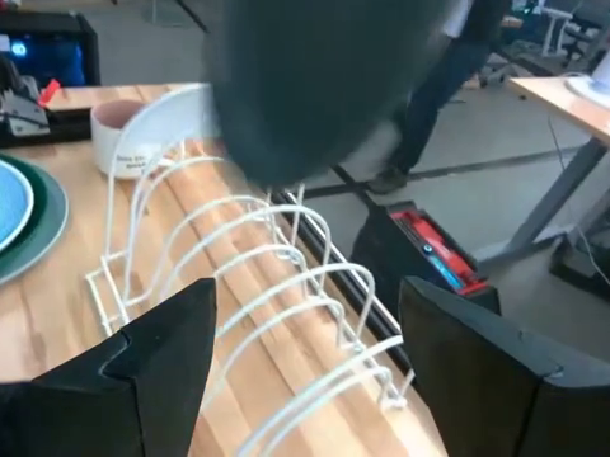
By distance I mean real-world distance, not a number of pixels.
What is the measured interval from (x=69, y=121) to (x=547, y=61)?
176.30 inches

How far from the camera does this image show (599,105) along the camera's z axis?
1.615 m

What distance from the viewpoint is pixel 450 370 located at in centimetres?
8.3

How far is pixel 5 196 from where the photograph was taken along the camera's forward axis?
0.480 meters

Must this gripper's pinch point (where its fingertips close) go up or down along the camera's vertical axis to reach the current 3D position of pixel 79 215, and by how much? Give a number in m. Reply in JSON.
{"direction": "up", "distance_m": 0.036}

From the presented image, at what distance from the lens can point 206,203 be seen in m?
0.612

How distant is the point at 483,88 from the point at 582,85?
2.428 m

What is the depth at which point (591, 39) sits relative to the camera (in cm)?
428.8

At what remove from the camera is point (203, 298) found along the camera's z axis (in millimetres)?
90

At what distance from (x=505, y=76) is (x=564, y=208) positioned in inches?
96.84

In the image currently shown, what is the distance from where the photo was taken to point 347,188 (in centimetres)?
223.3

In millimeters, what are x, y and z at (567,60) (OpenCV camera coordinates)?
(2684, -1727, 4362)

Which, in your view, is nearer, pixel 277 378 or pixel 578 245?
pixel 277 378

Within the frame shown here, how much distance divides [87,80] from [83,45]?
169 millimetres

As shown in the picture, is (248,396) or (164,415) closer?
(164,415)

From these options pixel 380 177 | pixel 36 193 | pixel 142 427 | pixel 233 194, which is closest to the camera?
pixel 142 427

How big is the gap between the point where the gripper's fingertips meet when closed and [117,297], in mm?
412

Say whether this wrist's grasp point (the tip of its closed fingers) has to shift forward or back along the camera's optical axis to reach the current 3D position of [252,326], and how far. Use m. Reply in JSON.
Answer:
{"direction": "forward", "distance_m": 0.366}

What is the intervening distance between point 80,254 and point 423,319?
0.497 m

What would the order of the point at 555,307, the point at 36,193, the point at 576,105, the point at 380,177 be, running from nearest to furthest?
the point at 36,193 → the point at 576,105 → the point at 555,307 → the point at 380,177

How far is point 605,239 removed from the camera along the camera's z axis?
6.493 ft

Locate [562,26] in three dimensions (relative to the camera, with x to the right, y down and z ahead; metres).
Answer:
(2.072, -1.636, 3.428)

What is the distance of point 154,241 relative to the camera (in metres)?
0.534

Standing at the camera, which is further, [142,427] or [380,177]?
[380,177]

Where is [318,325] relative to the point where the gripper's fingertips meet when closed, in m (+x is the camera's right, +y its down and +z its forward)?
(0.011, 0.098, 0.388)

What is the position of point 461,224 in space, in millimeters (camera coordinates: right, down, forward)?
(821, -24, 2226)

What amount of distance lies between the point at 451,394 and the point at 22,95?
0.762 m
